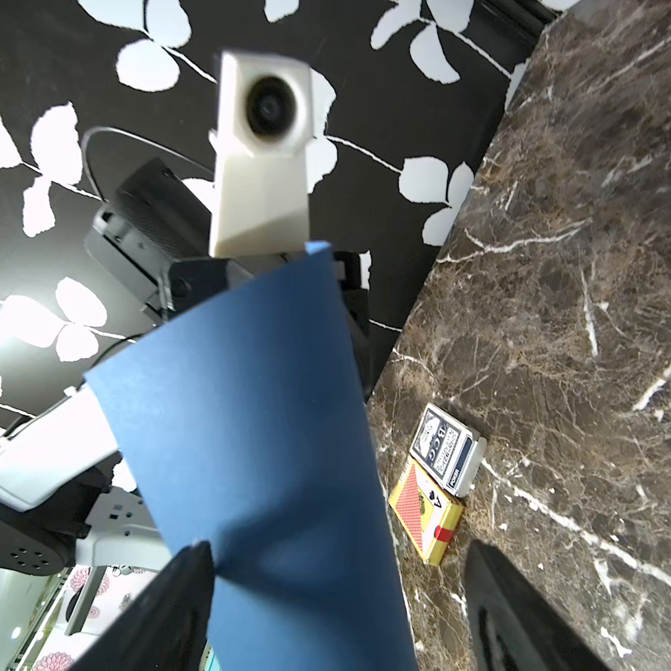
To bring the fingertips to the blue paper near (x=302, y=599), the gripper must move 0.3 inches to the left, 0.4 inches down and 0.1 inches back.
